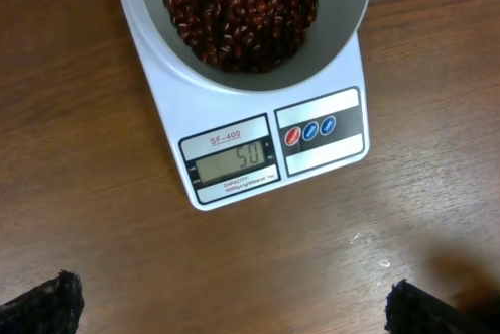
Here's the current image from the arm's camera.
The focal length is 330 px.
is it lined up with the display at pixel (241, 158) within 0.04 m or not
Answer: yes
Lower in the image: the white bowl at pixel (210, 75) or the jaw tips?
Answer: the jaw tips
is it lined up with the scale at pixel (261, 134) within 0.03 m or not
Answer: yes
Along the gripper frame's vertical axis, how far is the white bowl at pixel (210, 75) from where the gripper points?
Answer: up 0.045 m
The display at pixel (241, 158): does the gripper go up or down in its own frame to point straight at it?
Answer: down
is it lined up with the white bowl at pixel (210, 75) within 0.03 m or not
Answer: no
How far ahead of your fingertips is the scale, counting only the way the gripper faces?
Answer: 0.166 m
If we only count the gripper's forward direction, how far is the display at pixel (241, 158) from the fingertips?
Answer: 0.161 m
